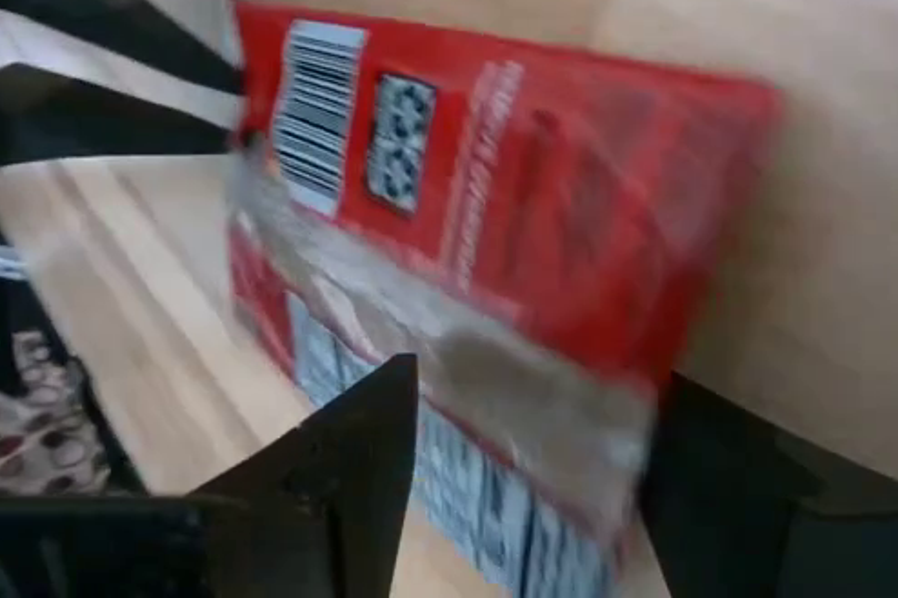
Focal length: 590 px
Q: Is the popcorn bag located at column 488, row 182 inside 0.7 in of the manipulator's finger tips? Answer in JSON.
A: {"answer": false}
